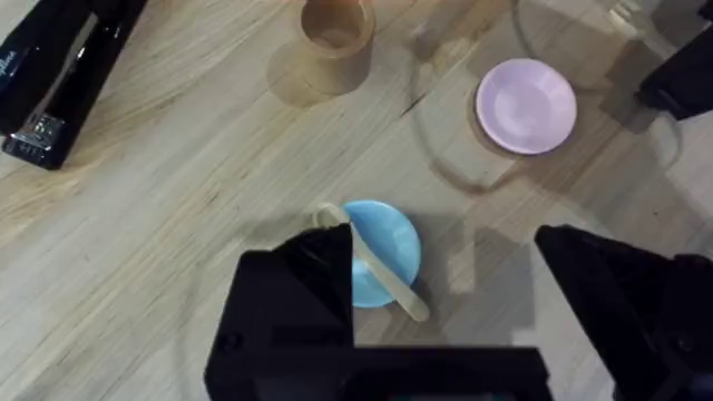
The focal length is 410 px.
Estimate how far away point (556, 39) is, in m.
0.344
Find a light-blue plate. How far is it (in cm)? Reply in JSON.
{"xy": [384, 227], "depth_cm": 30.6}
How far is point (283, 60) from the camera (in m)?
0.335
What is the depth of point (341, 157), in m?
0.322
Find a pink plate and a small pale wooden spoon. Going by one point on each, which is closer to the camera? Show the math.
Pink plate: at (526, 100), depth: about 32.8 cm
Small pale wooden spoon: at (330, 216), depth: about 29.6 cm
Compare the depths: 29.6 < 32.8
Answer: small pale wooden spoon
